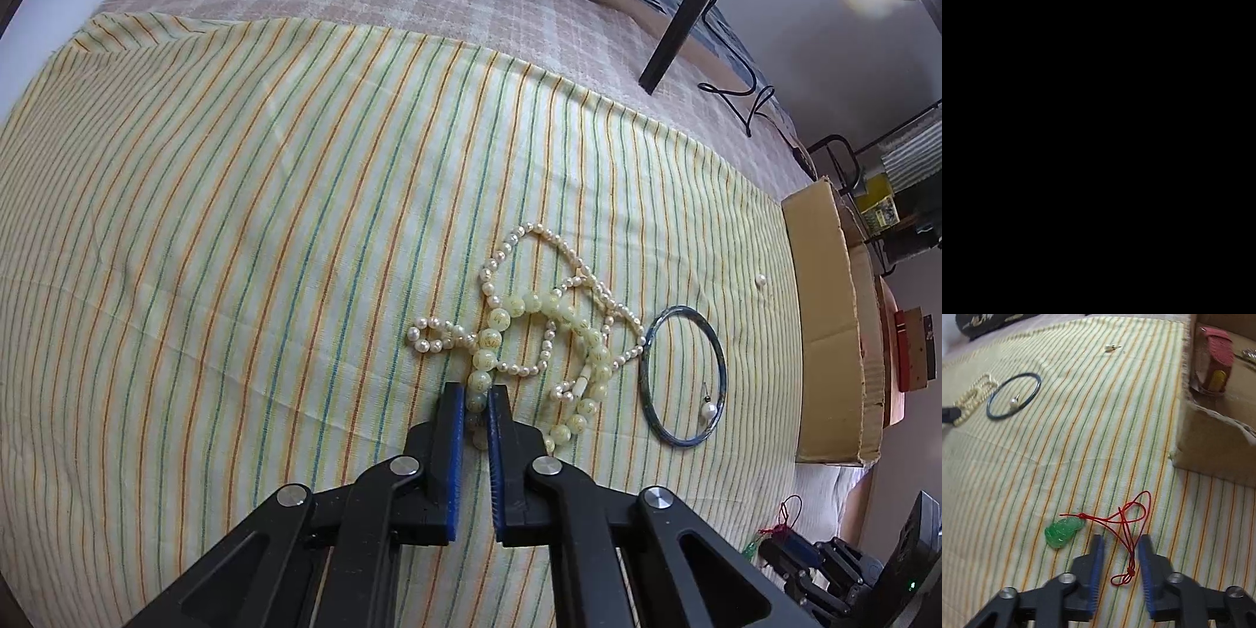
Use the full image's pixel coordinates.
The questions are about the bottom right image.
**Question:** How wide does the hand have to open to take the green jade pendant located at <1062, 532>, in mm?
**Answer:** 17

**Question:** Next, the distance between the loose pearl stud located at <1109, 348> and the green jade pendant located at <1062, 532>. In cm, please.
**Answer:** 19.6

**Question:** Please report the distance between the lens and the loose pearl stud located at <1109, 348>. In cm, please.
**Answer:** 18.1

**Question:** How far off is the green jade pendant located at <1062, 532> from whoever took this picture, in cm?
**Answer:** 12.8

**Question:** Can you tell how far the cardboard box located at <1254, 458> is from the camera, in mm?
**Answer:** 84

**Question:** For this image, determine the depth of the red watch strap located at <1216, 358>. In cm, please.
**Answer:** 9.8

